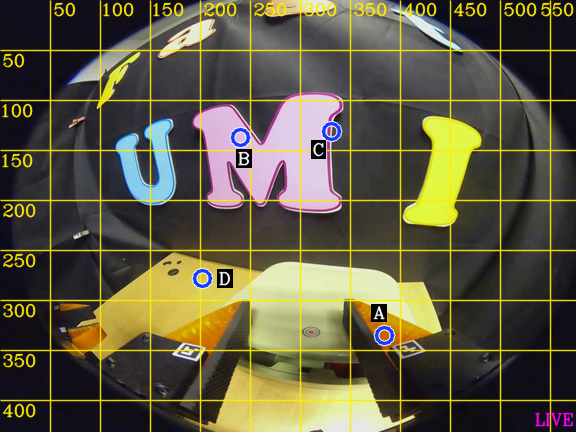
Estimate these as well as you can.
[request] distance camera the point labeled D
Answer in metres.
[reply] The point labeled D sits about 0.644m away.
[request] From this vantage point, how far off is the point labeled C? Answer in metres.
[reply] Maybe 0.331m.
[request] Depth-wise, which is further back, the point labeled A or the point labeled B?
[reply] the point labeled B
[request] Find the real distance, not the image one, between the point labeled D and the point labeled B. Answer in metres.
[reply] Around 0.576m.
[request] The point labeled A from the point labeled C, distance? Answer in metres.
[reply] ~0.364m
